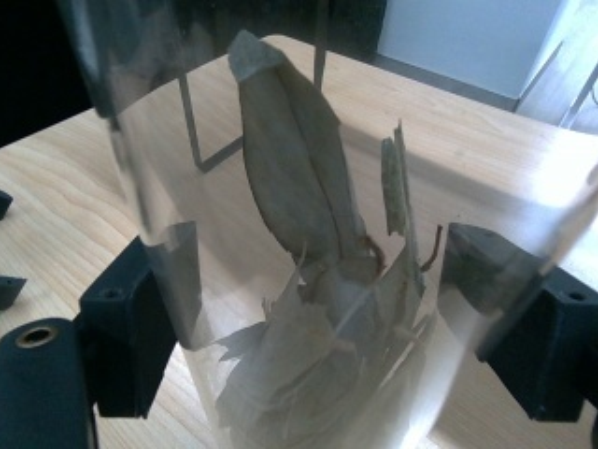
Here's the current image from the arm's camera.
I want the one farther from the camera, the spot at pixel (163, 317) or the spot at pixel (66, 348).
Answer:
The spot at pixel (163, 317), by depth.
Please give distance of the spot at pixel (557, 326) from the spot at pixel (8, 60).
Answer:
Straight line: 1279 mm.
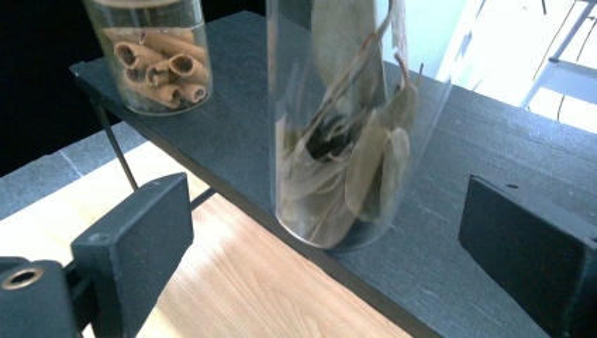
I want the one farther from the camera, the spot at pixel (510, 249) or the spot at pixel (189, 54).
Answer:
The spot at pixel (189, 54), by depth.
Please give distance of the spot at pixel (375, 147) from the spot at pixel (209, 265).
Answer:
Straight line: 315 mm.
